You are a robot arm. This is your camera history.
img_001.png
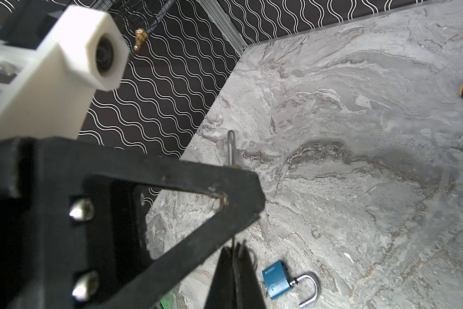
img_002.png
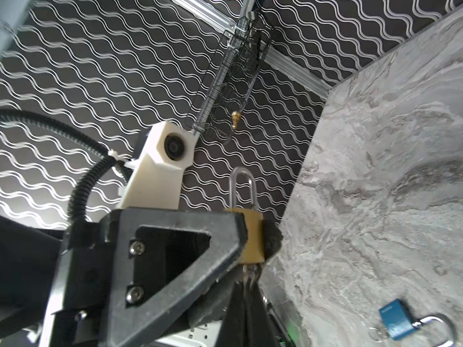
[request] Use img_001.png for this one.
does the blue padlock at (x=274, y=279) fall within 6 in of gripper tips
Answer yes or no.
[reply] No.
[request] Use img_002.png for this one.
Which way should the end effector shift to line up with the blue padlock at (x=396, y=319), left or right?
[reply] Right.
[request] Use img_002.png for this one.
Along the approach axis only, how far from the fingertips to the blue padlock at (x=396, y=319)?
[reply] 4.0 in.
